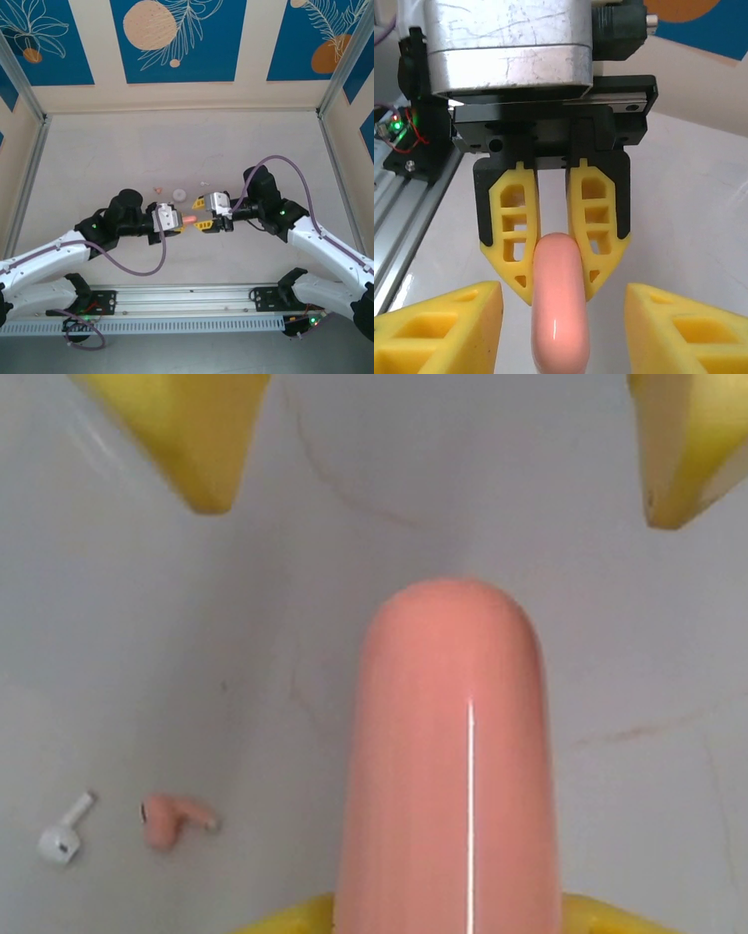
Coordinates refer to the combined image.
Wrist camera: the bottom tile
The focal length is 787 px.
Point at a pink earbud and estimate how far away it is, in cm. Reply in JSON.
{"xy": [174, 813], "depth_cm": 31.6}
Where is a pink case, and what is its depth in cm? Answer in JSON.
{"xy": [450, 835], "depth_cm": 6.4}
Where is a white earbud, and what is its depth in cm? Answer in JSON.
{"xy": [63, 835], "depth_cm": 32.3}
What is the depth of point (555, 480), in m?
0.379
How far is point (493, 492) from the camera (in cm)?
38.5
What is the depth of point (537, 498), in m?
0.374
